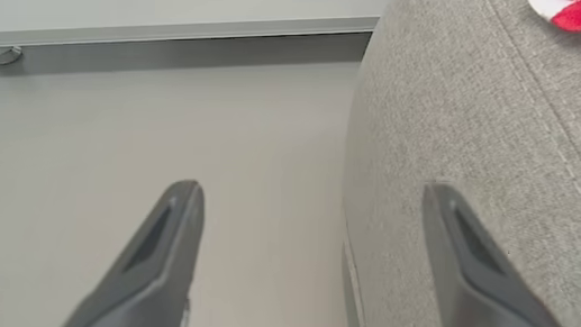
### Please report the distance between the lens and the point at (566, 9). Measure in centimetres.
19 centimetres

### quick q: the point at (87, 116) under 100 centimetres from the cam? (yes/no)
yes

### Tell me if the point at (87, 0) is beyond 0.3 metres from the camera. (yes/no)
yes

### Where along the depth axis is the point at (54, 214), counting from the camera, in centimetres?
54 centimetres

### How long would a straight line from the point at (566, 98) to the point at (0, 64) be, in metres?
0.68 metres

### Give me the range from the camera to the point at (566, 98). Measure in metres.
0.18 metres

